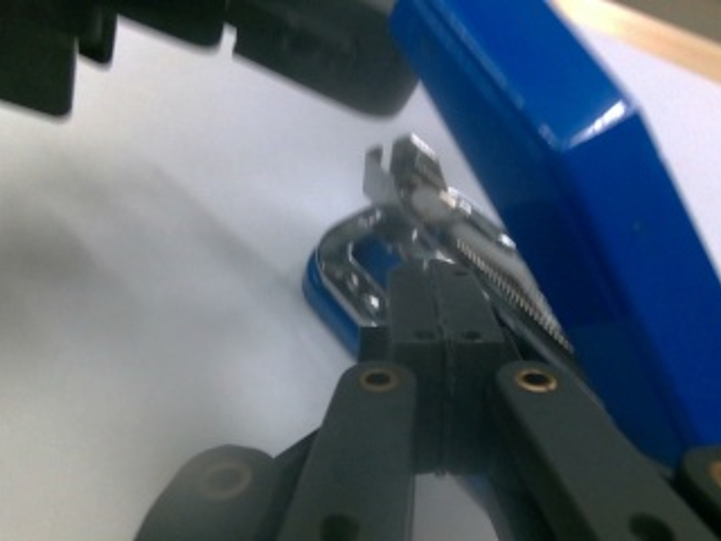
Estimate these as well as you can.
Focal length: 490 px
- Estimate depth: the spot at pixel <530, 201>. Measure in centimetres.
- It's about 7.8 cm away.
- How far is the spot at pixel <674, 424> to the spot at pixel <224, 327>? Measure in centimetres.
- ~10.9 cm
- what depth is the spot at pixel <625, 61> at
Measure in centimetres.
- That's 23.9 cm.
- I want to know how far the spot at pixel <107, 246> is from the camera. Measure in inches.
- It's about 6.2 in away.
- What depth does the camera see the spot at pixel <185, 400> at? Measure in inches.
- Its depth is about 4.9 in.
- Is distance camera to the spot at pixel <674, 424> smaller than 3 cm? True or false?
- false
